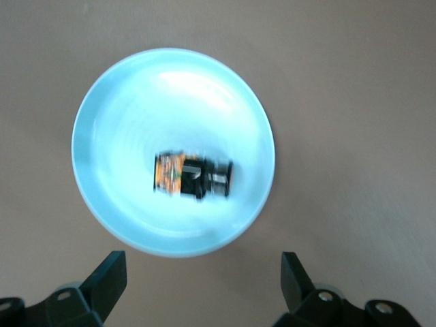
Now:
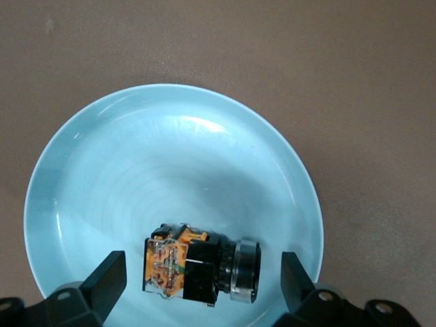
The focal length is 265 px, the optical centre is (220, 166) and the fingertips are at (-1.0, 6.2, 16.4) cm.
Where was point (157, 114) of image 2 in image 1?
[163, 73]
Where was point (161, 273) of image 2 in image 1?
[165, 178]
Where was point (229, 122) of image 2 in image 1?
[220, 82]
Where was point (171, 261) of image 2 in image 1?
[172, 170]
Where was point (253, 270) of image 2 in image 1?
[226, 175]
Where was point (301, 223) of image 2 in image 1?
[261, 149]
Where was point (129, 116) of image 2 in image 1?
[143, 74]
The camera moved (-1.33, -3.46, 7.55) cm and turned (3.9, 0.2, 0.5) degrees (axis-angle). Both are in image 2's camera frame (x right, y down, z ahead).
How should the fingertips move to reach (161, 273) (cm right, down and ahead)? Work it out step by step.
Same point in image 1: (165, 178)
Lens distortion: small
Without the rotation = (165, 178) rotated by (-3.9, -0.2, -0.5) degrees = (164, 197)
Shift in y = 197 - 273 = -76 px
Pixels from centre = 197 - 166 = 31 px
Depth = (focal length × move down - pixels from centre × move ahead) / shift = (265 × (-3.46) - 31 × 7.55) / (-76) = (-916.9 - 234.05) / (-76) = -1150.95 / (-76) = 15.1 cm
Right of the camera = (x - centre x) × depth / focal length = (161 - 220) × 15.1 / 265 = -3.4 cm
Down from the camera = (y - centre y) × depth / focal length = (273 - 166) × 15.1 / 265 = 6.1 cm
Offset = (right, down, depth) - fingertips = (-3.4, 6.1, 15.1) - (-1.0, 6.2, 16.4) = (-2.4, -0.1, -1.3) cm
Between the fingers? maybe
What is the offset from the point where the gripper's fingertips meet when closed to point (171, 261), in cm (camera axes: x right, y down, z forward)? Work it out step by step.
Same point in image 1: (172, 170)
Lens distortion: small
Without the rotation = (172, 170) rotated by (-3.9, -0.2, -0.5) degrees = (171, 189)
Shift in y = 189 - 261 = -72 px
Pixels from centre = 189 - 166 = 23 px
Depth = (focal length × move down - pixels from centre × move ahead) / shift = (265 × (-3.46) - 23 × 7.55) / (-72) = (-916.9 - 173.65) / (-72) = -1090.55 / (-72) = 15.1 cm
Right of the camera = (x - centre x) × depth / focal length = (171 - 220) × 15.1 / 265 = -2.8 cm
Down from the camera = (y - centre y) × depth / focal length = (261 - 166) × 15.1 / 265 = 5.4 cm
Offset = (right, down, depth) - fingertips = (-2.8, 5.4, 15.1) - (-1.0, 6.2, 16.4) = (-1.8, -0.8, -1.3) cm
Between the fingers? yes
